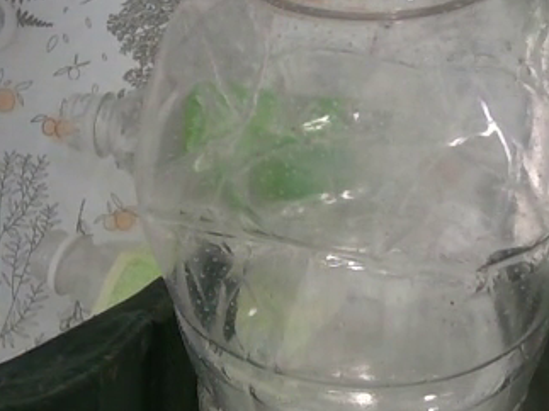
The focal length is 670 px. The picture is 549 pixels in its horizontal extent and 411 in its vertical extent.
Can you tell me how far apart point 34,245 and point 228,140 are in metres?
0.335

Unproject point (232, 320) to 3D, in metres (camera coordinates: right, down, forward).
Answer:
(-0.005, 0.014, 0.084)

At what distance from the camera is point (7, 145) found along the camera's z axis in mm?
390

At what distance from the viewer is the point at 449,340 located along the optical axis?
77 mm

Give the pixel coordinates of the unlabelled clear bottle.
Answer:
[366,196]

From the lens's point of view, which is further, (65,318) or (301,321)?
(65,318)

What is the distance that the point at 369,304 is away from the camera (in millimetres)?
75

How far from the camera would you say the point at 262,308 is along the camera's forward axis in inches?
3.15

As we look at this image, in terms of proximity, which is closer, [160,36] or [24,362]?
[24,362]

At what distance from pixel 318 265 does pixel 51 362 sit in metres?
0.039

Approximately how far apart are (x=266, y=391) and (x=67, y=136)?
32.8 cm

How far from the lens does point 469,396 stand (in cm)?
8.1

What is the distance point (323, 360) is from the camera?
0.255 ft

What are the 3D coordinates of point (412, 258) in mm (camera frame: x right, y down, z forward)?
(15, 6, 73)

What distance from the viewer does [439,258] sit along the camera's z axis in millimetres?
74

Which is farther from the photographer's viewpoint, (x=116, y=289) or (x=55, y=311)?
(x=55, y=311)

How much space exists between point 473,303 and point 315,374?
0.020 metres

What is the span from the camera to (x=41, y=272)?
390mm
